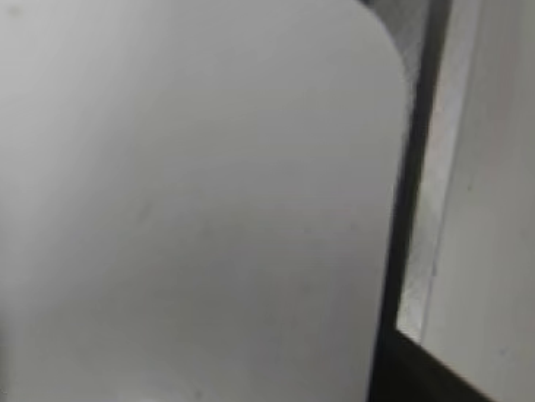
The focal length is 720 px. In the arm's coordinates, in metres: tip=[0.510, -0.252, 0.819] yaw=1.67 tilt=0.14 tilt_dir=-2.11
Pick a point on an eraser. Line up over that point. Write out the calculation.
Eraser: at (164, 282)
Where the gripper would land: (160, 376)
Gap right in the picture ≈ 0.002 m
Gap up in the picture ≈ 0.023 m
Picture right, in the arm's axes = (cos(yaw), sin(yaw)) = (cos(1.67), sin(1.67)) = (-0.099, 0.995)
Picture up, in the arm's axes = (-sin(yaw), cos(yaw)) = (-0.995, -0.099)
Move = gap right * picture right + gap up * picture up = 0.002 * (-0.099, 0.995) + 0.023 * (-0.995, -0.099) = (-0.023, 0.000) m
Target = tip + move = (0.510, -0.252) + (-0.023, 0.000) = (0.487, -0.252) m
Length of the move = sqrt((-0.023)^2 + 0.000^2) = 0.023 m
Already lined up (within 0.02 m)? 0.023 >= 0.02, so no
